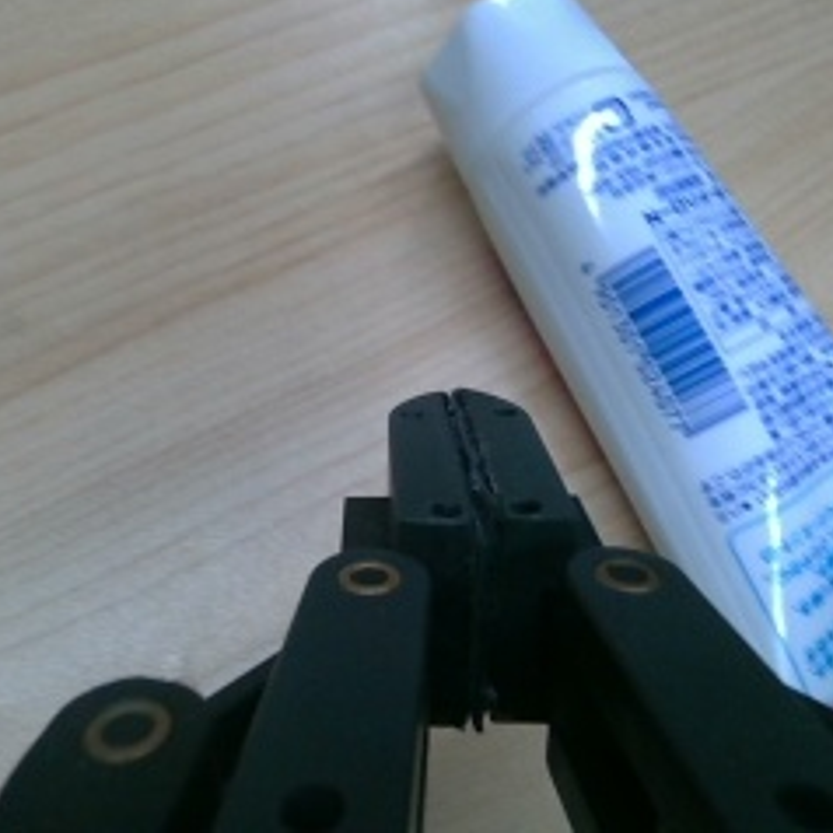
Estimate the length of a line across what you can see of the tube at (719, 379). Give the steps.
Actual size ≈ 4.5 cm
Edges: (611, 460), (816, 308)
Apparent size = √((816 - 611)² + (460 - 308)²) = 255 px
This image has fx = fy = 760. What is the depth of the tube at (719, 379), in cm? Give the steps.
Depth = focal length · actual size / apparent size = 760 · 4.5 / 255 = 13.4 cm
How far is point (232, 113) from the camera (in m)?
0.178
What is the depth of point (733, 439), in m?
0.128
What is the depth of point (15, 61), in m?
0.181
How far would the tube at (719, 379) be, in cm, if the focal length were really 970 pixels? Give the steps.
Depth = focal length · actual size / apparent size = 970 · 4.5 / 255 = 17.1 cm
